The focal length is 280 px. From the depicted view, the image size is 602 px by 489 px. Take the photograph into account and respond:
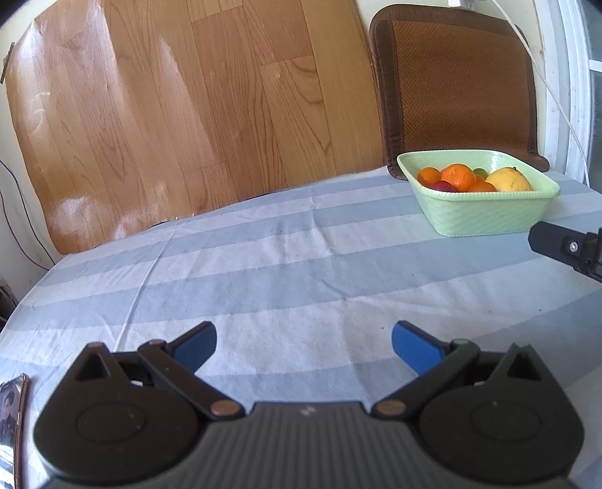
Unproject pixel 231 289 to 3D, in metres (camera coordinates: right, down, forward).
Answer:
(-0.070, 0.029, 0.251)

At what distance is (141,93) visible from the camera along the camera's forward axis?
35.6 cm

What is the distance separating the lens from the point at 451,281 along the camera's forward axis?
20.4 cm

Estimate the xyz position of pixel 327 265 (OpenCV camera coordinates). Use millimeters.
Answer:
(18, 6, 256)

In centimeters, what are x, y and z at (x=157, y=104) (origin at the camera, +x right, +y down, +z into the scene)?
(-25.4, -26.2, 37.3)

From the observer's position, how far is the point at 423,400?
0.198 ft

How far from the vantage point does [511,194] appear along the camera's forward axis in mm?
198

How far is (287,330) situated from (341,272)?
0.243 feet

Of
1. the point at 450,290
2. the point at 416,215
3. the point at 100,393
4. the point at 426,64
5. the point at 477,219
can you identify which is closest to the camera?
the point at 100,393

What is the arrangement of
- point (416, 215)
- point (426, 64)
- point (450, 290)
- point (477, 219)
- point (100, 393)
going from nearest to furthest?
1. point (100, 393)
2. point (450, 290)
3. point (477, 219)
4. point (416, 215)
5. point (426, 64)

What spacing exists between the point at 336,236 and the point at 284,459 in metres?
0.262

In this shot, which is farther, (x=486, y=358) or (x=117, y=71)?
(x=117, y=71)

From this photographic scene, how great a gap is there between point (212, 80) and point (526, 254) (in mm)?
485

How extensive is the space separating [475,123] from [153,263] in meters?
0.581

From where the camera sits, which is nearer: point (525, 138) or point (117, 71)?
point (117, 71)

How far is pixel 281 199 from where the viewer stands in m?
0.443

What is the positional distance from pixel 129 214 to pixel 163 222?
81 mm

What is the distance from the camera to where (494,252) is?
221 millimetres

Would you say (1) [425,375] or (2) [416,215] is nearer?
(1) [425,375]

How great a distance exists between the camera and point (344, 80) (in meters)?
0.382

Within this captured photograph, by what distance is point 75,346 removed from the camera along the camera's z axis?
0.215 m

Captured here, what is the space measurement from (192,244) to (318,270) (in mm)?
196

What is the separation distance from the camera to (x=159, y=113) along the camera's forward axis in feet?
1.255
